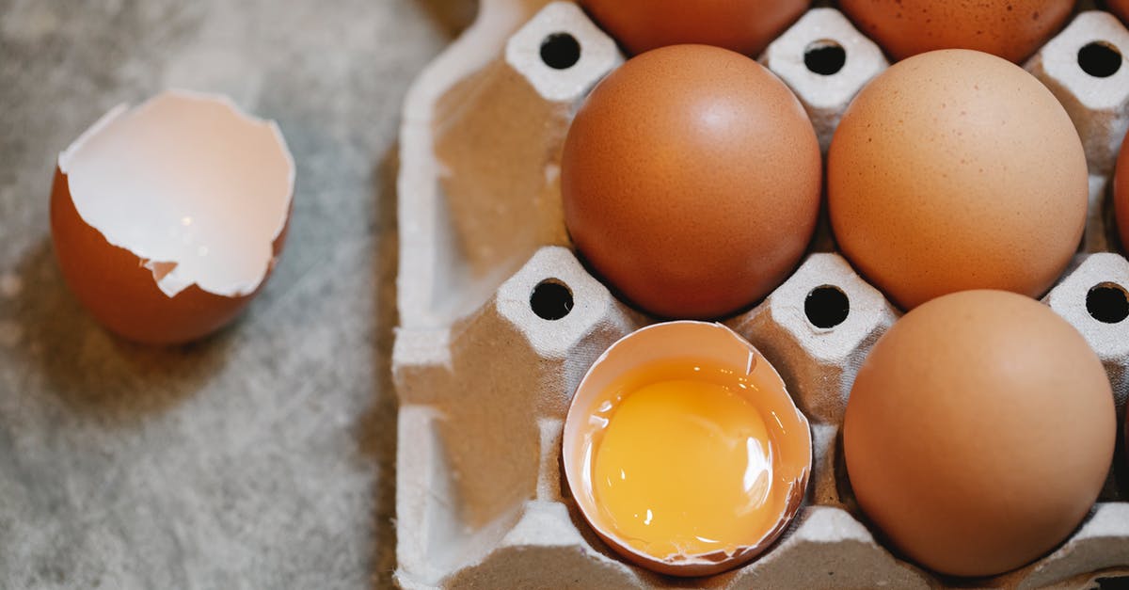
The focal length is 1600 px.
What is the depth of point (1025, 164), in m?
0.266
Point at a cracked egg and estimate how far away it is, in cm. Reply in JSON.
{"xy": [685, 450], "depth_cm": 28.1}
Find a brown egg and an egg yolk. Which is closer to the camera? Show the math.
Brown egg: at (978, 433), depth ≈ 24.7 cm
Egg yolk: at (684, 466), depth ≈ 27.9 cm
Comparison: 24.7 < 27.9
Answer: brown egg
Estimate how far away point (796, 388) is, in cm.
28.4
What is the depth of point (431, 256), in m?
0.320
